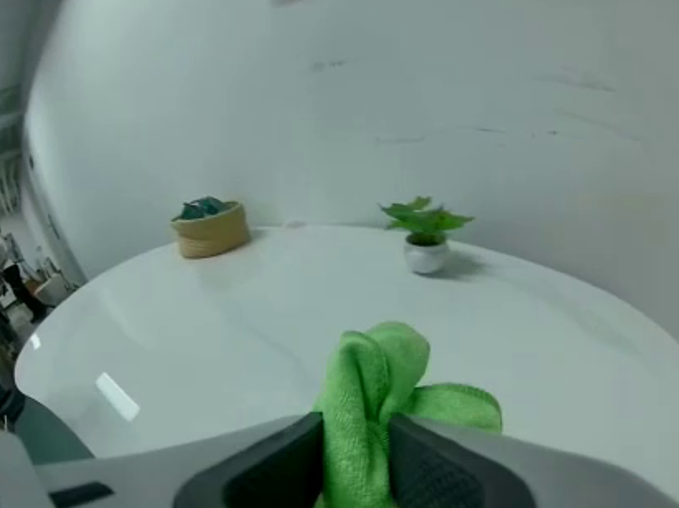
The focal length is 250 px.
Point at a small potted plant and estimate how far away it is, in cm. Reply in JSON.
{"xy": [424, 224], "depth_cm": 29.5}
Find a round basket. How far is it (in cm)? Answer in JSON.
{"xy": [207, 235], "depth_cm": 47.3}
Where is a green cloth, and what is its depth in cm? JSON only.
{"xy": [376, 368], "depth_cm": 11.6}
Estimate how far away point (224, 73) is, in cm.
41.4
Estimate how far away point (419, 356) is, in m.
0.132
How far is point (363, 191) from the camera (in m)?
0.476
